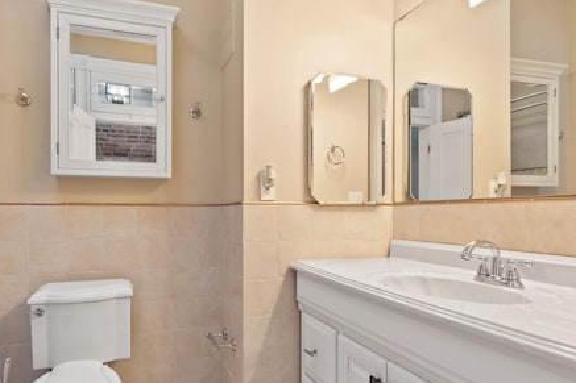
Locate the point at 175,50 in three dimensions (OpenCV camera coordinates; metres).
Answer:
(-0.62, -0.77, 1.97)

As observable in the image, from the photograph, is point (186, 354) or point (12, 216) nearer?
point (12, 216)

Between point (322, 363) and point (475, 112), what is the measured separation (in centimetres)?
119

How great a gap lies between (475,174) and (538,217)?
11.5 inches

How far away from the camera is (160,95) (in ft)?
6.03

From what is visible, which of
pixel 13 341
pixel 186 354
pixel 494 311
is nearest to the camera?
pixel 494 311

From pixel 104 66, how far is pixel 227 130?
27.0 inches

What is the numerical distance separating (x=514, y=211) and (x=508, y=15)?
0.72 metres

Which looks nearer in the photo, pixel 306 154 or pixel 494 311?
pixel 494 311

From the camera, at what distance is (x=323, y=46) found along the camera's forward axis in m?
1.80

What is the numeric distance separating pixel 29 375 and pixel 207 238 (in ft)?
3.59

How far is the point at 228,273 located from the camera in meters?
1.79

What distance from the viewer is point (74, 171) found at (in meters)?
1.63

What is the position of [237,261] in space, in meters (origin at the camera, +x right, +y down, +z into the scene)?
(-0.24, 0.32, 1.63)

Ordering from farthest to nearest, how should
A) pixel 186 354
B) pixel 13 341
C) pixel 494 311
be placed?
pixel 186 354, pixel 13 341, pixel 494 311

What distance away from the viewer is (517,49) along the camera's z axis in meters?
1.46

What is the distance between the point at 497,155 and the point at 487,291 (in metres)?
0.54

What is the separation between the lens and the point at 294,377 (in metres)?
1.63

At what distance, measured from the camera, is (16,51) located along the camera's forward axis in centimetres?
163

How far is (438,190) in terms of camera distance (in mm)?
1731

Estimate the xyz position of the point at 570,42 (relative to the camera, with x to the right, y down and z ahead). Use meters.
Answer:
(0.87, -0.46, 1.31)

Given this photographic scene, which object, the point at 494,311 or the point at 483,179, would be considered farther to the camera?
the point at 483,179

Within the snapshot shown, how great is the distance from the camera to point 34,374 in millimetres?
1552
